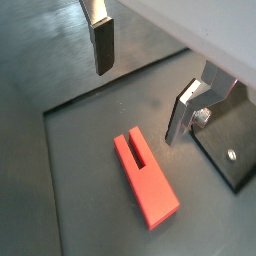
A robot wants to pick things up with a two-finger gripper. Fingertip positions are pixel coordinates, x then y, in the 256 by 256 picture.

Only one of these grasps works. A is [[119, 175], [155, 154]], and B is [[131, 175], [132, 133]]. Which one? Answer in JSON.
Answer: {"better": "A", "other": "finger_hits_object"}

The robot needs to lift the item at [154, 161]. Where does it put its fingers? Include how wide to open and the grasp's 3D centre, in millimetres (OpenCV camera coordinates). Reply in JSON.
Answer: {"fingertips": [[121, 187], [162, 162]], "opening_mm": 63, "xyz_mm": [23, 46, 210]}

